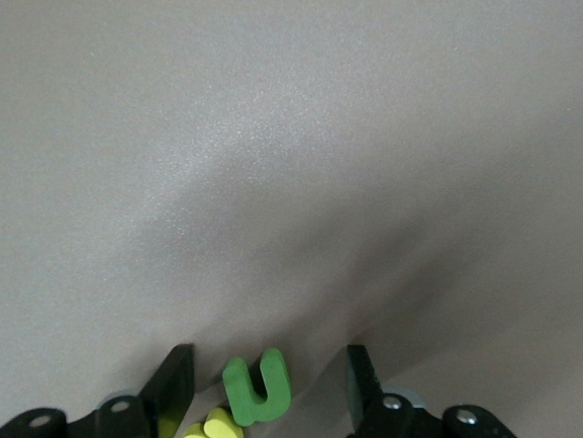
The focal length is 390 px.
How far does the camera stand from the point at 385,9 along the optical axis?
0.469 ft

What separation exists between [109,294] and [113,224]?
1.08 inches

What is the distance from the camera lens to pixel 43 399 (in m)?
0.154

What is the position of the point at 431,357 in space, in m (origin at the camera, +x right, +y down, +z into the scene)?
(0.055, 0.054, 0.152)

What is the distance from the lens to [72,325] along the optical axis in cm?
15.2

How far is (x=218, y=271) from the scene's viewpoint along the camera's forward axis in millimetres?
150

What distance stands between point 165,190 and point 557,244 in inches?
5.94

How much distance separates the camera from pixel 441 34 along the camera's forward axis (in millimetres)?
143

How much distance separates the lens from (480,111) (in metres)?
0.145

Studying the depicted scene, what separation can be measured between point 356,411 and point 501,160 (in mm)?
106

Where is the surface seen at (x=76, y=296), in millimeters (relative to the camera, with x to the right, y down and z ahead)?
(-83, 30, 151)

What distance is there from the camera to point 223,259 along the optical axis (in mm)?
150

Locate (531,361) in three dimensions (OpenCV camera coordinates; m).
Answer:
(0.094, 0.056, 0.152)

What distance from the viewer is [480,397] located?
0.502 ft

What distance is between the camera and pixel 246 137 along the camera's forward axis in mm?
146

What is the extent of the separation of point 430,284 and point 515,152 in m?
0.059

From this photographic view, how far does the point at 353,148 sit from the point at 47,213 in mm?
119
